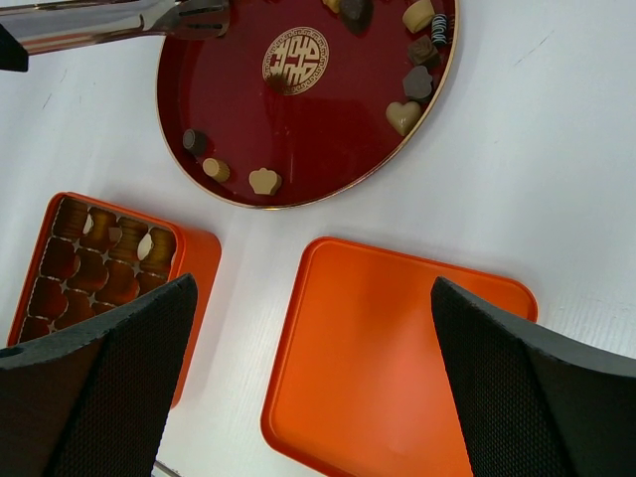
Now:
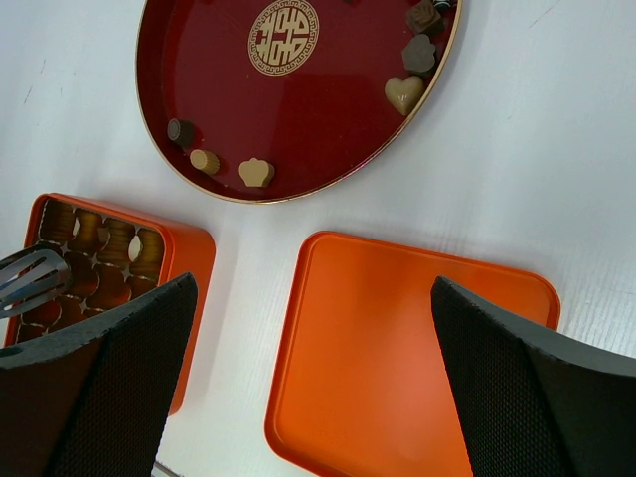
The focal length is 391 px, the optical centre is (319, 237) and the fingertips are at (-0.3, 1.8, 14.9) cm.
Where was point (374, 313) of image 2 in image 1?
[371, 315]
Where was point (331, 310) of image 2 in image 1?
[329, 311]
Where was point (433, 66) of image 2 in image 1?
[430, 93]
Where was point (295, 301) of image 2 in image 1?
[295, 301]
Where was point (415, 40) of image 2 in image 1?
[415, 70]
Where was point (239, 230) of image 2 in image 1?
[245, 233]
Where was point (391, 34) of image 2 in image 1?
[393, 64]
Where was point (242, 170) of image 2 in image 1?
[252, 178]
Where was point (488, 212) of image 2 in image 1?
[477, 225]
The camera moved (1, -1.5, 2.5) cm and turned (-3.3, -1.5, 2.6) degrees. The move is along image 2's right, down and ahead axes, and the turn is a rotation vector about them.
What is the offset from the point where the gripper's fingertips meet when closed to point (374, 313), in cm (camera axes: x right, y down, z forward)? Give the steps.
In image 1: (371, 315)
Lens distortion: small
Corrected for the turn = (371, 315) rotated by (3.3, 1.5, -2.6) degrees = (384, 289)
Shift in y = 289 − 313 = -24 px
Pixels from centre = 289 − 237 = 52 px
Depth = (focal length × move down − pixels from centre × move ahead) ÷ shift = (391 × (-1.5) − 52 × 2.5) ÷ (-24) = (-586.5 − 130) ÷ (-24) = -716.5 ÷ (-24) = 29.9 cm
Right of the camera = (x − centre x) × depth ÷ focal length = (374 − 319) × 29.9 ÷ 391 = 4.2 cm
Down from the camera = (y − centre y) × depth ÷ focal length = (313 − 237) × 29.9 ÷ 391 = 5.8 cm
Offset = (right, down, depth) − fingertips = (4.2, 5.8, 29.9) − (-0.3, 1.8, 14.9) = (4.5, 4.0, 15.0) cm
Would the fingertips close on that exact spot? no
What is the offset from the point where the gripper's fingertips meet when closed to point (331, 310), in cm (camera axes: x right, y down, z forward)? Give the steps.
In image 1: (329, 311)
Lens distortion: small
Corrected for the turn = (329, 311) rotated by (3.3, 1.5, -2.6) degrees = (342, 287)
Shift in y = 287 − 310 = -23 px
Pixels from centre = 287 − 237 = 50 px
Depth = (focal length × move down − pixels from centre × move ahead) ÷ shift = (391 × (-1.5) − 50 × 2.5) ÷ (-23) = (-586.5 − 125) ÷ (-23) = -711.5 ÷ (-23) = 30.9 cm
Right of the camera = (x − centre x) × depth ÷ focal length = (331 − 319) × 30.9 ÷ 391 = 0.9 cm
Down from the camera = (y − centre y) × depth ÷ focal length = (310 − 237) × 30.9 ÷ 391 = 5.8 cm
Offset = (right, down, depth) − fingertips = (0.9, 5.8, 30.9) − (-0.3, 1.8, 14.9) = (1.2, 4.0, 16.0) cm
Would the fingertips close on that exact spot? no
